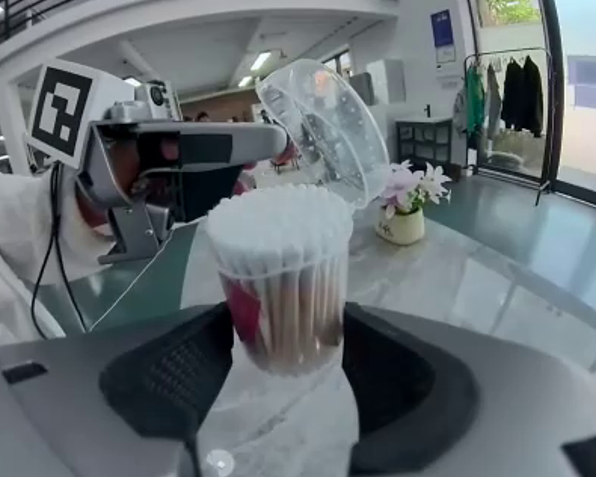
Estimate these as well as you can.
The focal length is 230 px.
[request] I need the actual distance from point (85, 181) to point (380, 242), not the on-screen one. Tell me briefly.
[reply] Close to 1.9 ft.
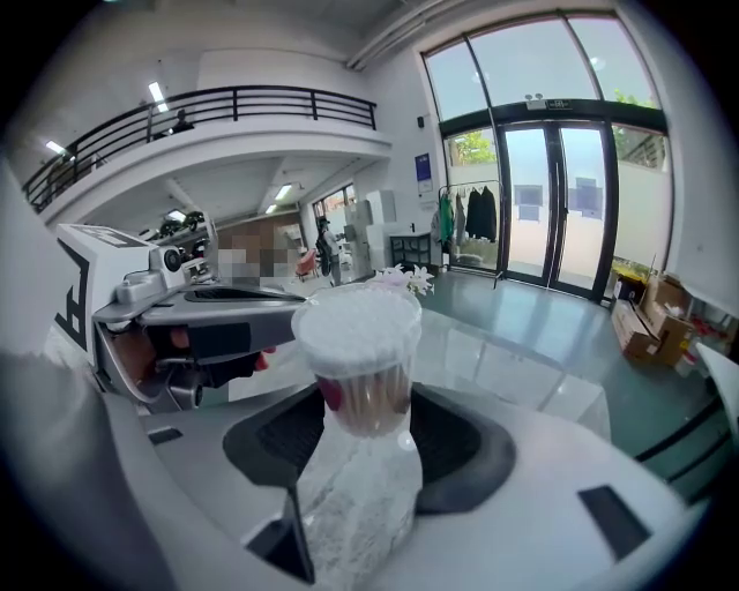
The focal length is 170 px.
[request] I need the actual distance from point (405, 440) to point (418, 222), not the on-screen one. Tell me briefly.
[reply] Close to 11.0 ft.
